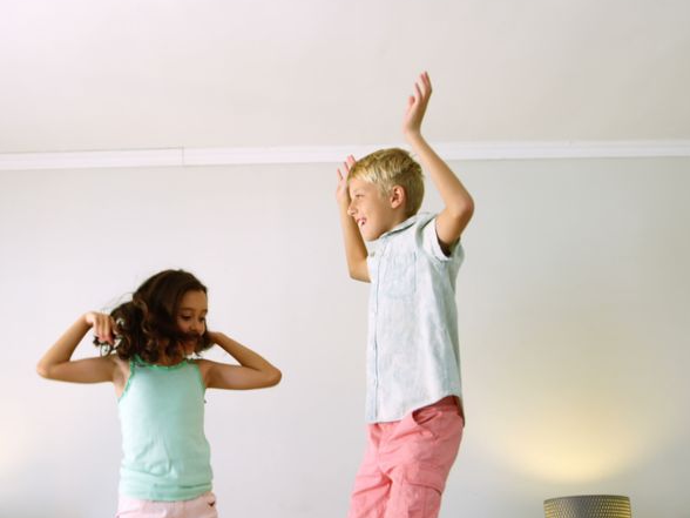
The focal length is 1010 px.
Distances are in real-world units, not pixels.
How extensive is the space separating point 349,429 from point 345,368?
0.73 feet

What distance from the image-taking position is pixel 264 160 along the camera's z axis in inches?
153

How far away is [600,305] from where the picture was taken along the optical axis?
382cm

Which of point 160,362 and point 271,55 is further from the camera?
point 271,55

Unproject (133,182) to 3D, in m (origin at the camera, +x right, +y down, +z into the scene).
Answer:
(-0.82, -0.29, 3.85)

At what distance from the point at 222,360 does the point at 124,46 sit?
110 cm

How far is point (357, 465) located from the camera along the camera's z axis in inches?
139

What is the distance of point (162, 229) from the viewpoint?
12.4 ft

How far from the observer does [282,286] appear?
3733 millimetres

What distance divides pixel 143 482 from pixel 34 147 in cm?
205

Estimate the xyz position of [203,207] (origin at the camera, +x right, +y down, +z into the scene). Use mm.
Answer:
(-540, -198, 3826)

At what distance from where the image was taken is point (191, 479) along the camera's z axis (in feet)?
7.06

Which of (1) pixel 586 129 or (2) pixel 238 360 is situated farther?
(1) pixel 586 129

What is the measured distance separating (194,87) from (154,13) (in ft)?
1.54

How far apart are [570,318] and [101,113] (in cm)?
187

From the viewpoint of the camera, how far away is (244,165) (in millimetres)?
3888

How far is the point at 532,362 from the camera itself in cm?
373

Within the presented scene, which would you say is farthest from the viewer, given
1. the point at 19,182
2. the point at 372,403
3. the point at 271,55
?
the point at 19,182

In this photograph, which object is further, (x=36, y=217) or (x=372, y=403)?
(x=36, y=217)

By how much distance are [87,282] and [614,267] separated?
1973 mm

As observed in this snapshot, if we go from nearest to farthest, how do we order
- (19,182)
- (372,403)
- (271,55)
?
(372,403) < (271,55) < (19,182)

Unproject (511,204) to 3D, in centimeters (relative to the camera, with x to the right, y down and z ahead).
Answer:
(63, -20, 391)

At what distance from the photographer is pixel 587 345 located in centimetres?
377
